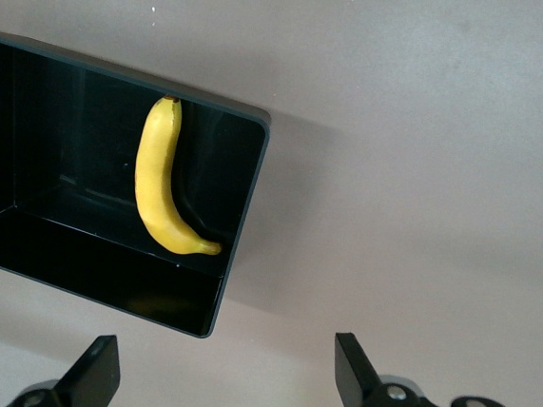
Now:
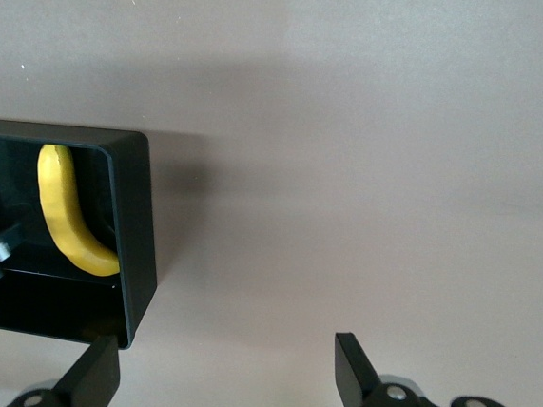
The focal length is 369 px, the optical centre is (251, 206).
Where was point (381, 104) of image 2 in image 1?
[533, 141]
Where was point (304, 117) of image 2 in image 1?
[449, 136]
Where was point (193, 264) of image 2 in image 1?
[274, 259]
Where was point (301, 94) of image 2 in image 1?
[454, 112]
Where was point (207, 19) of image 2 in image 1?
[383, 10]
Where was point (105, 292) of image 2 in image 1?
[167, 269]
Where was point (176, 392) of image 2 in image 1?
[207, 383]
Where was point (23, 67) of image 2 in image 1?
[153, 9]
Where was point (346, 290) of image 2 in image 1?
[426, 316]
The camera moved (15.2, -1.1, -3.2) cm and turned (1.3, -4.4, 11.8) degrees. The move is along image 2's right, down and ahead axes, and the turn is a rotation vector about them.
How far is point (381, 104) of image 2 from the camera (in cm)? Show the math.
In image 1: (533, 141)
Lens distortion: small
With the camera's turn undone = (533, 141) rotated by (-1.3, 4.4, -11.8) degrees = (559, 83)
Parallax in x = 559 - 381 = 178 px
Pixels from centre = 559 - 251 = 308 px
Depth = (focal length · move right - pixels from centre · move ahead) / parallax = (369 · 15.2 - 308 · (-3.2)) / 178 = (5608.8 - (-985.6)) / 178 = 6594.4 / 178 = 37.0 cm
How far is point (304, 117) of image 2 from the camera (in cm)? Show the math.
In image 1: (449, 136)
Lens distortion: small
With the camera's turn undone = (449, 136) rotated by (-1.3, 4.4, -11.8) degrees = (467, 98)
Parallax in x = 467 - 304 = 163 px
Pixels from centre = 467 - 251 = 216 px
Depth = (focal length · move right - pixels from centre · move ahead) / parallax = (369 · 15.2 - 216 · (-3.2)) / 163 = (5608.8 - (-691.2)) / 163 = 6300 / 163 = 38.7 cm
